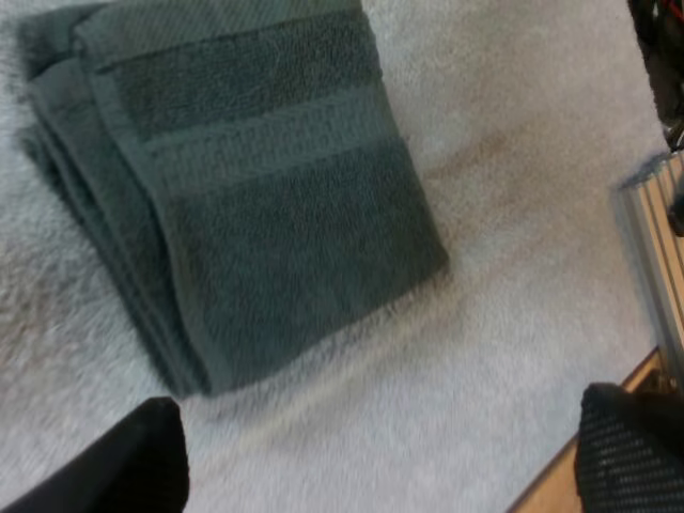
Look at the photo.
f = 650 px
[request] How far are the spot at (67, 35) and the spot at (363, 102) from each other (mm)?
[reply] 128 millimeters
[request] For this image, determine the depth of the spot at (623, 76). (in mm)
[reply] 433 millimeters
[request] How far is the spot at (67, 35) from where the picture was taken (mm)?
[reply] 225 millimeters
